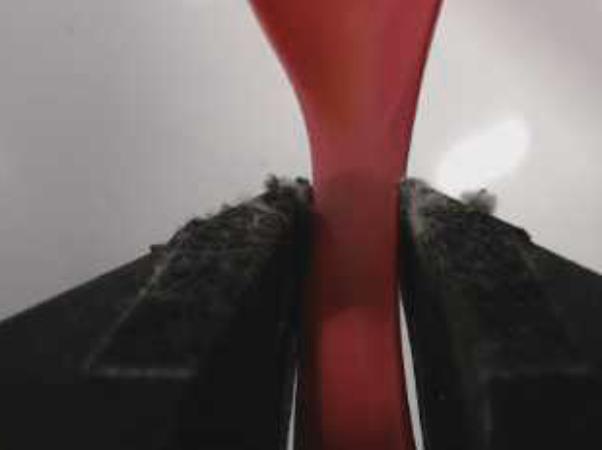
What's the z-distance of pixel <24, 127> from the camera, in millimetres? Approx. 243 mm
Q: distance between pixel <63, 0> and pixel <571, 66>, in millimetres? Approx. 97 mm
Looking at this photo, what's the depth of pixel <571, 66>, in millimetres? Approx. 234 mm
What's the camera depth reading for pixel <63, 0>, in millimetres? Approx. 242 mm
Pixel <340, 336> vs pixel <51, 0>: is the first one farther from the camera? No
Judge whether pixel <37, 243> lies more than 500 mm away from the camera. No
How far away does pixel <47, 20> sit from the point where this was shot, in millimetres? Approx. 241 mm
